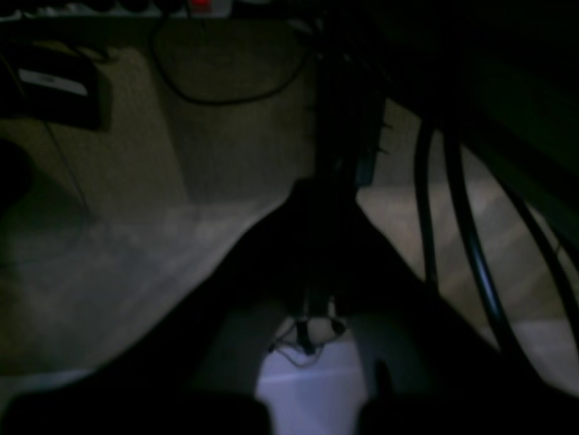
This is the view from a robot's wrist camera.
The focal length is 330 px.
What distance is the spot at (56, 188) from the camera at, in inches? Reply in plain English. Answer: The spot at (56, 188) has a depth from the camera of 28.0 inches.
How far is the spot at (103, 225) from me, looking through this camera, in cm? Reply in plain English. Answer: The spot at (103, 225) appears at a camera distance of 77.5 centimeters.
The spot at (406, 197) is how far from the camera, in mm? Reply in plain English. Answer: Relative to the camera, the spot at (406, 197) sits at a depth of 734 millimeters.
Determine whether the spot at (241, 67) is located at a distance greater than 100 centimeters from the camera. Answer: no
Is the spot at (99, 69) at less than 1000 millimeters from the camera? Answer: yes
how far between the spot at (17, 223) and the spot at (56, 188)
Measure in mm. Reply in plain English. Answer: Going straight from the spot at (17, 223) to the spot at (56, 188) covers 153 millimeters.
